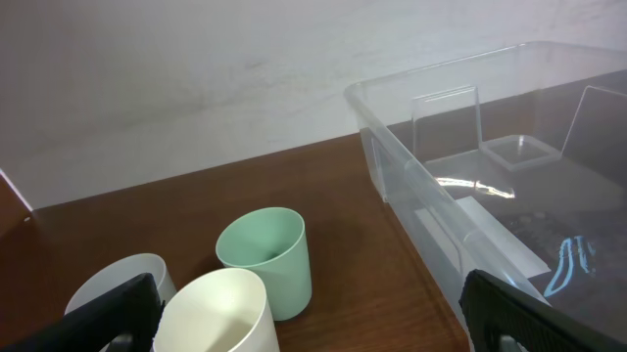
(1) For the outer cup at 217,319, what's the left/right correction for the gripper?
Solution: 3.1in left
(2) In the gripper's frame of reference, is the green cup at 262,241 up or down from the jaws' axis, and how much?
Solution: 5.0in down
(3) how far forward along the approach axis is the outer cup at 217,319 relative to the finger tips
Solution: 4.2in
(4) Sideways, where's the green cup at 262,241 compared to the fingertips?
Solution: 2.0in left
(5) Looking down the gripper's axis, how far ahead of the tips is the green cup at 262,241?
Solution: 7.4in
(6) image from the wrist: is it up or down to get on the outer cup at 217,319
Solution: Down
